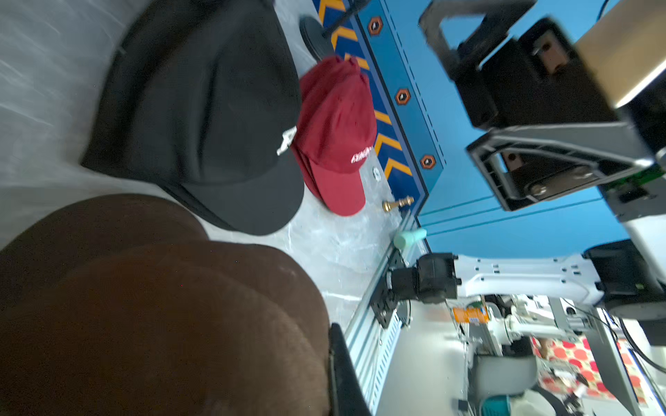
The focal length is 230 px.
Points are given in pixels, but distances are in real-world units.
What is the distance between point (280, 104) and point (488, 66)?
7.26 inches

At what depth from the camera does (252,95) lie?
0.676 ft

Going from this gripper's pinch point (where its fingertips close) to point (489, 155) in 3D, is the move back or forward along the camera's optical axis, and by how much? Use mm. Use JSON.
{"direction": "forward", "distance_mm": 33}

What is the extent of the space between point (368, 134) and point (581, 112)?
0.887 ft

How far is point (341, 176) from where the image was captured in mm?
424

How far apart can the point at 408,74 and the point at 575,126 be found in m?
0.627

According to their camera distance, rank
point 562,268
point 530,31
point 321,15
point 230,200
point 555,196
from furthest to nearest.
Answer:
1. point 321,15
2. point 562,268
3. point 230,200
4. point 530,31
5. point 555,196

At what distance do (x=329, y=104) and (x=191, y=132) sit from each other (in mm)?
218

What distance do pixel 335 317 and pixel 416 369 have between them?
0.325 metres

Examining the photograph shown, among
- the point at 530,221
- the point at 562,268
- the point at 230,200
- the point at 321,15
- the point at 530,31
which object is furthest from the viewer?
the point at 321,15

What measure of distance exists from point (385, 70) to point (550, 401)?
133.5 cm

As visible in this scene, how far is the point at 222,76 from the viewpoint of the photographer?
18.7cm

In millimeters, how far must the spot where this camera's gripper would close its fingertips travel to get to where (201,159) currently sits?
188

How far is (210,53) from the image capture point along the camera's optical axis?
17.1cm

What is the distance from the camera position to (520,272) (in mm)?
405

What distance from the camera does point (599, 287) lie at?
1.164 feet

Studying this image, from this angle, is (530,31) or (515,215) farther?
(515,215)

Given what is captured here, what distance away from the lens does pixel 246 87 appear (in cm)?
20.1

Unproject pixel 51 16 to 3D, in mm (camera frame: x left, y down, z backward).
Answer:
(243, -157, -206)

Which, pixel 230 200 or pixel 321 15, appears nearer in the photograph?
pixel 230 200

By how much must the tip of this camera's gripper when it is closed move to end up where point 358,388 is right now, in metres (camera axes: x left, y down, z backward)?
(-0.009, -0.003, 0.032)

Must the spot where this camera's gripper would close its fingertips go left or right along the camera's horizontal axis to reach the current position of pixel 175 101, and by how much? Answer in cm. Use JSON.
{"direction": "left", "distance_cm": 11.5}

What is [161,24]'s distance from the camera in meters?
0.181

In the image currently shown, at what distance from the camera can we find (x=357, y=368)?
39.7 centimetres

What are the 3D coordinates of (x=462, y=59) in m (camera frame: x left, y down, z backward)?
(-0.115, -0.113, -0.194)

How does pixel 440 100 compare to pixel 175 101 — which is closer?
pixel 175 101

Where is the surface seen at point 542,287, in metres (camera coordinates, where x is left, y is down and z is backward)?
(-0.360, 0.129, -0.386)
